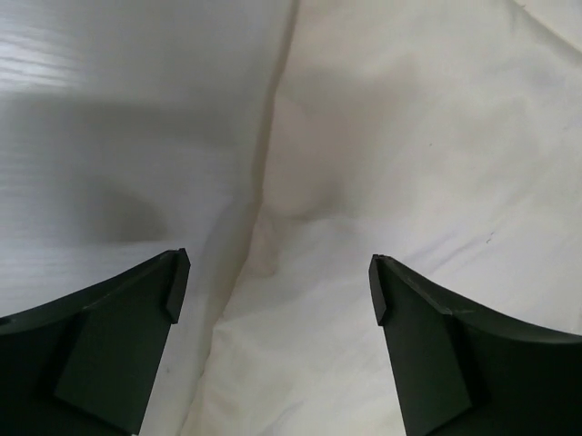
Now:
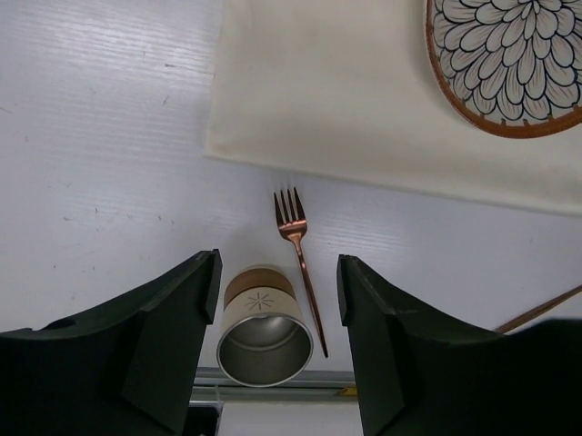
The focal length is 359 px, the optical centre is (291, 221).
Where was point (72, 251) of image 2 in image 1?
out of view
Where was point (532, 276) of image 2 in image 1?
out of view
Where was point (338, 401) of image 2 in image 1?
out of view
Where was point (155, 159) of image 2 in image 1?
out of view
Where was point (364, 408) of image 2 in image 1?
on the gripper
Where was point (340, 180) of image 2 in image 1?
out of view
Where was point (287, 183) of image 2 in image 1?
out of view
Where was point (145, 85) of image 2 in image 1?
out of view
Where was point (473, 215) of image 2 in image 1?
out of view
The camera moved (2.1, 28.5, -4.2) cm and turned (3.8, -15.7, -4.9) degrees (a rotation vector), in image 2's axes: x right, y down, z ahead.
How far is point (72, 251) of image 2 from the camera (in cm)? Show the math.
In image 1: out of view, so can't triangulate
Estimated depth ~ 31.0 cm
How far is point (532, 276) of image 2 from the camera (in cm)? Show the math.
In image 1: out of view, so can't triangulate
Estimated depth ~ 40.5 cm
